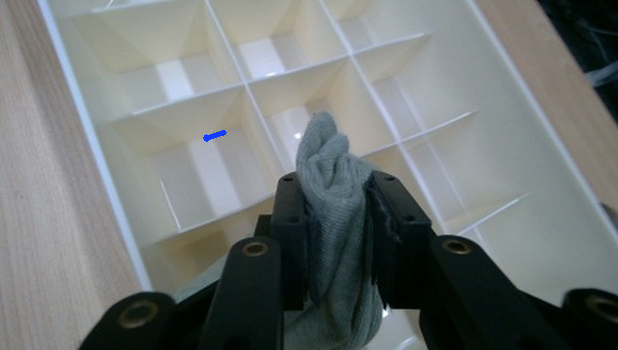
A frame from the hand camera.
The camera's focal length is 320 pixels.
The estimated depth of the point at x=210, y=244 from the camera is 18.0 cm.
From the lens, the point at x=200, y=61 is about 20.7 cm away.
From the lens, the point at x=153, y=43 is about 18.4 cm away.
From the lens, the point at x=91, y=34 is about 16.2 cm away.
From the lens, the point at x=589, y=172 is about 26.8 cm away.
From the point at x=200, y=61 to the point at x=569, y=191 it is 22.6 cm.
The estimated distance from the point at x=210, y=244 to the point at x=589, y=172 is 31.1 cm.
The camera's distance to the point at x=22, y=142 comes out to 17.3 cm.
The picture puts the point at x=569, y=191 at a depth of 16.2 cm.
